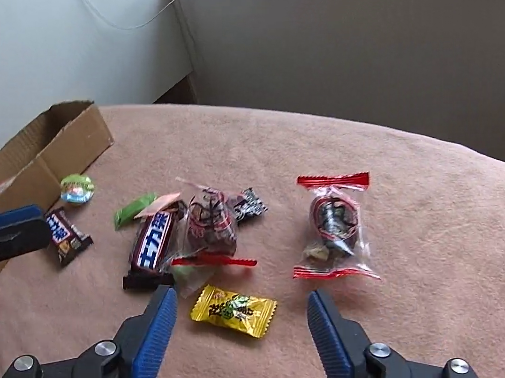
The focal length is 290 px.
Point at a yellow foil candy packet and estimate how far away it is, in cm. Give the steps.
Location: (249, 315)
Edges: (197, 300), (270, 320)
Apparent size = √((270 - 197)² + (320 - 300)²) = 76 px
Real size ≈ 4.7 cm
Depth = focal length · real size / apparent size = 290 · 4.7 / 76 = 17.9 cm
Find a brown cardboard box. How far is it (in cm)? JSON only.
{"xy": [69, 136], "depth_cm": 28.1}
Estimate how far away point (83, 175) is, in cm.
31.4
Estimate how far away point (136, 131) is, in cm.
34.9
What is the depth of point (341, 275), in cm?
17.6
